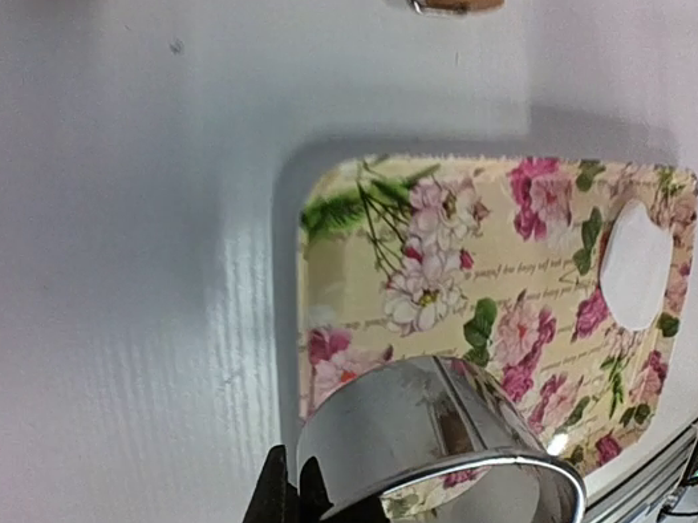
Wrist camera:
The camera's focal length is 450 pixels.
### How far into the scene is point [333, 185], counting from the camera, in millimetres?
155 millimetres

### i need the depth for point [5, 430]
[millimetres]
125 millimetres

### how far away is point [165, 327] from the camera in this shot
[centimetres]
14 centimetres

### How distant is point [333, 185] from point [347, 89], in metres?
0.03 metres

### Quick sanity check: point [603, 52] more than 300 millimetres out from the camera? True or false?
false

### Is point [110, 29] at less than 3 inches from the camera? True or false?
false

